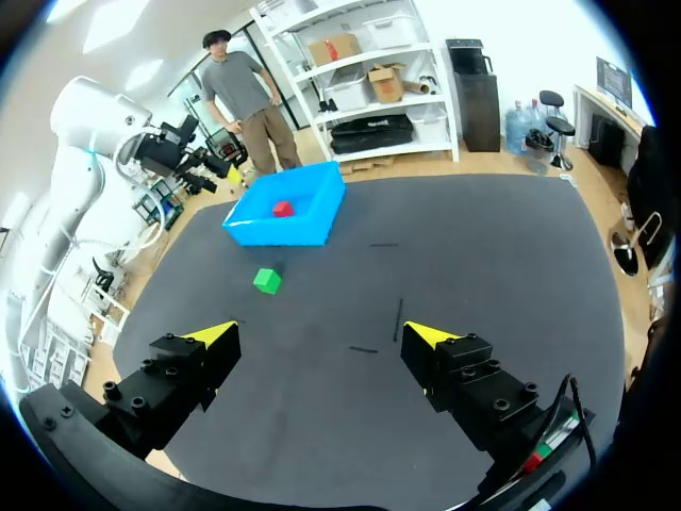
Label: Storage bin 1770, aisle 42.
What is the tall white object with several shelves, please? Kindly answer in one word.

Rack

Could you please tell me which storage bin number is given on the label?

The label gives storage bin number 1770.

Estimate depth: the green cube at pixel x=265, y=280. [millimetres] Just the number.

352

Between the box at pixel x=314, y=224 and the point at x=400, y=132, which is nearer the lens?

box at pixel x=314, y=224

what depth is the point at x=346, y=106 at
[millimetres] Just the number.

1441

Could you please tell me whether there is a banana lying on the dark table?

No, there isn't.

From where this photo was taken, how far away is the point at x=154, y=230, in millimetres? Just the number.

2576

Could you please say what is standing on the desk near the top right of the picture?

A computer monitor

